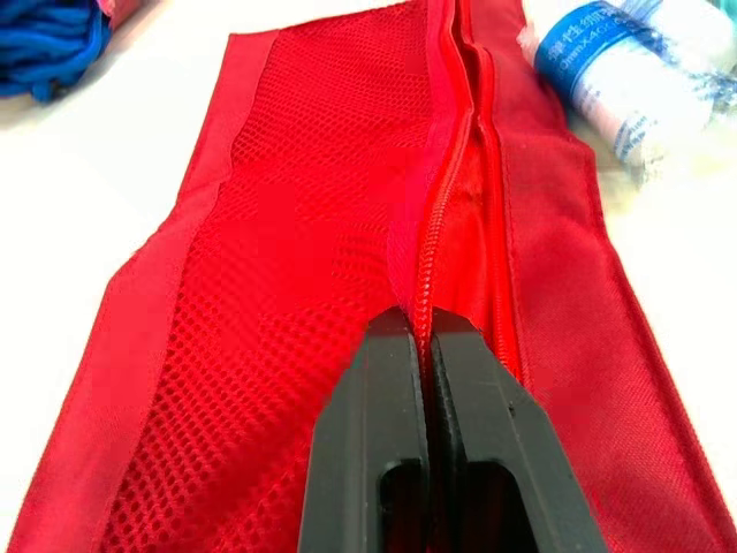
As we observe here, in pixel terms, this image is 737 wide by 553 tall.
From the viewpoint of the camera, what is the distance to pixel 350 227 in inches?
5.75

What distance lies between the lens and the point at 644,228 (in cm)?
14.2

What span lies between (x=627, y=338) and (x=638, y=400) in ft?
0.06

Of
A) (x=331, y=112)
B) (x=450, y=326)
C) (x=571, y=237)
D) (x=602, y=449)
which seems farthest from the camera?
(x=331, y=112)

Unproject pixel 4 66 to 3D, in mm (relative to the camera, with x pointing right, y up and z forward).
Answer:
(-247, 143, 299)

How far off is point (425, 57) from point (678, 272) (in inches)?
5.23

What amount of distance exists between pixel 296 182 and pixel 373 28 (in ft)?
0.34

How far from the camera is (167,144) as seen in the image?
23.8 centimetres

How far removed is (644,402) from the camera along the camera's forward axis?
0.359 ft

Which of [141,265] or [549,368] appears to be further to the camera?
[141,265]

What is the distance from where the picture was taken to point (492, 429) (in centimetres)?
6.0

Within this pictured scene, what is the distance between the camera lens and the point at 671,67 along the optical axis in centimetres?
15.8

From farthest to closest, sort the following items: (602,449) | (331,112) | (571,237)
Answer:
1. (331,112)
2. (571,237)
3. (602,449)

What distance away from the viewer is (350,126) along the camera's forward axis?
0.18 m

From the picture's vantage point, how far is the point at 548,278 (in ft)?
0.44

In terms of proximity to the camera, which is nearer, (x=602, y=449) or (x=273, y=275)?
(x=602, y=449)

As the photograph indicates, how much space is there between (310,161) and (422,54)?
7.3 centimetres

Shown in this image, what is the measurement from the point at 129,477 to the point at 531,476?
10.2cm

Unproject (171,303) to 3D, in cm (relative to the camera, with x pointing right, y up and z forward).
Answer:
(-6.5, -0.8, 14.6)

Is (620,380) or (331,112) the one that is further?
(331,112)

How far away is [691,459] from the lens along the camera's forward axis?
10.0 cm

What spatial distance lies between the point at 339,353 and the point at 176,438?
47 millimetres

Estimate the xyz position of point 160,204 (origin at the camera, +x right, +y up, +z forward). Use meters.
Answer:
(-0.096, 0.034, 0.206)
